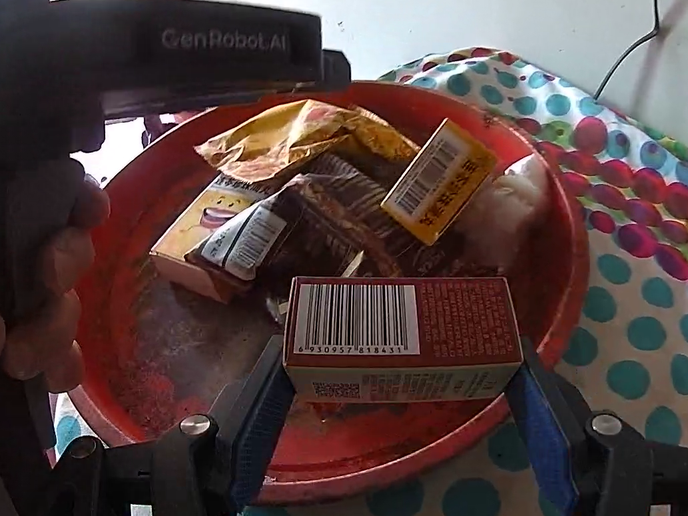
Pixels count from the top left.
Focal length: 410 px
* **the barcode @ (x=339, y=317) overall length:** 3.1 cm
